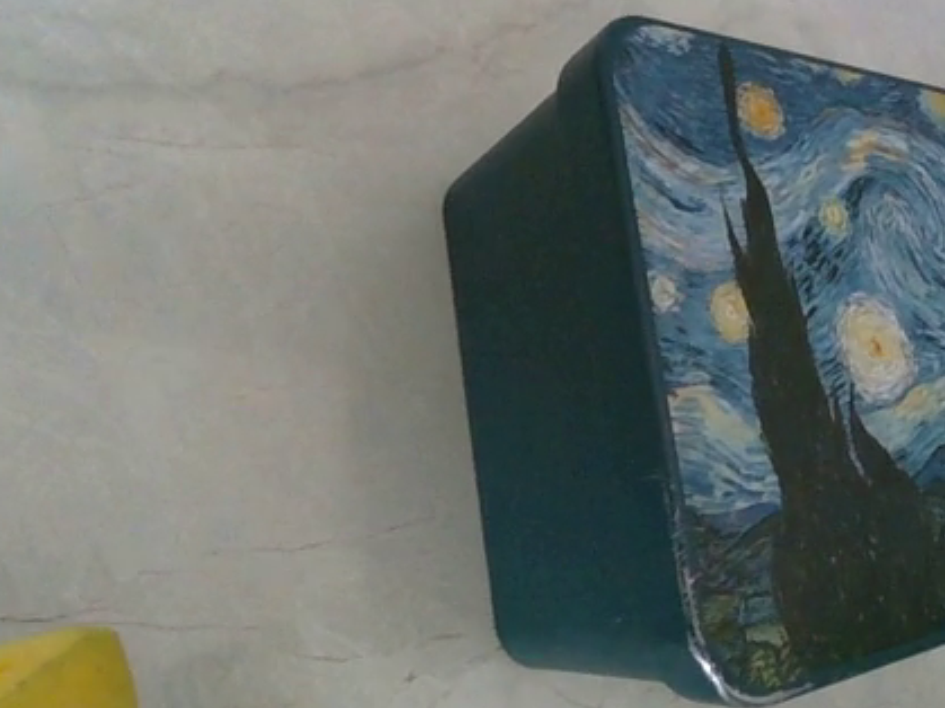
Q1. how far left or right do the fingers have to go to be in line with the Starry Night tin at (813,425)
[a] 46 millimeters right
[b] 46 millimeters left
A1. a

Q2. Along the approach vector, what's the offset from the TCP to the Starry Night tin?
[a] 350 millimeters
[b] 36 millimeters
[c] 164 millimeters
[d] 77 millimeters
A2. d

